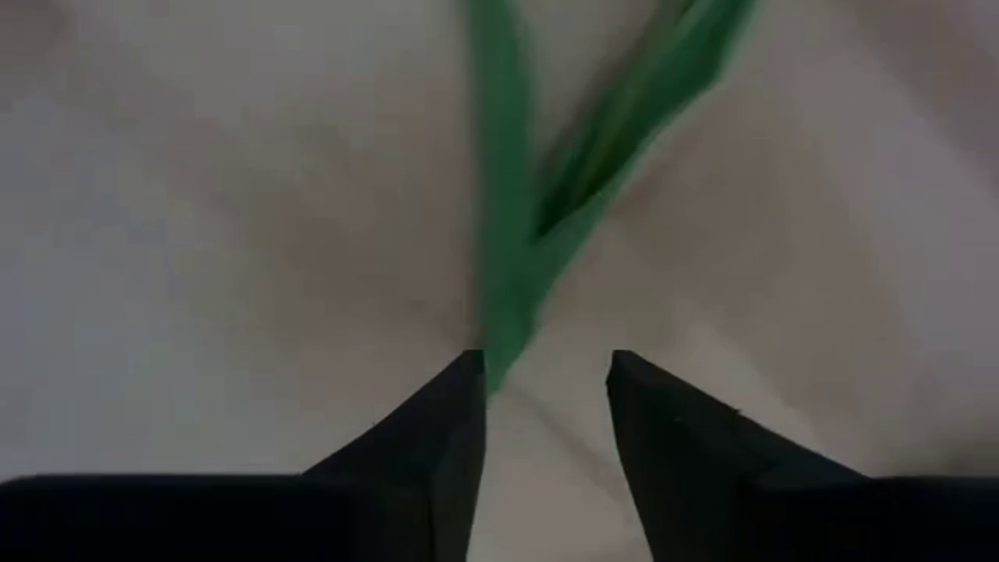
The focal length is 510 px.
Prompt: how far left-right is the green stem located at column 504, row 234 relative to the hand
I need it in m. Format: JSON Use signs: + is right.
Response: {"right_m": -0.010}

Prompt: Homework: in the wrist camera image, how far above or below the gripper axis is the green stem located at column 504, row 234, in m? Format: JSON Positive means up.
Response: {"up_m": 0.024}

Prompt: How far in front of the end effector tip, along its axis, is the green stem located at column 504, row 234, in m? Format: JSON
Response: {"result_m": 0.022}

